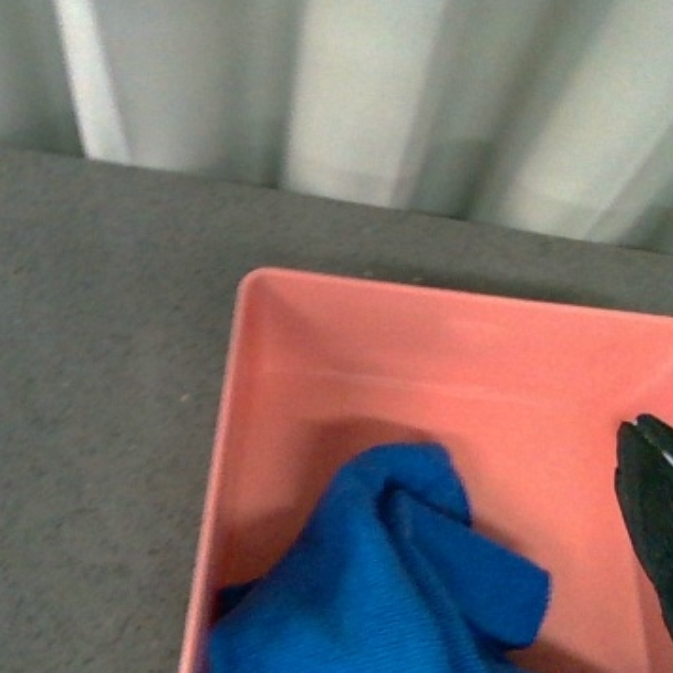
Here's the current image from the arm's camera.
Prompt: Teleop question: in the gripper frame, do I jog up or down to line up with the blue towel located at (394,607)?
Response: down

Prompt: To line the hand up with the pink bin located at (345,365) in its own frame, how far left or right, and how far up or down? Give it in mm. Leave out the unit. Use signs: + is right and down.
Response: (+64, +225)

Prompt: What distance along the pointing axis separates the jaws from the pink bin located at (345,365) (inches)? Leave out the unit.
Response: 12.1

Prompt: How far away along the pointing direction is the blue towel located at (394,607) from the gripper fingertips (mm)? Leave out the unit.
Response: 127

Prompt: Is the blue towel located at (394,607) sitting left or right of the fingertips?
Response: right

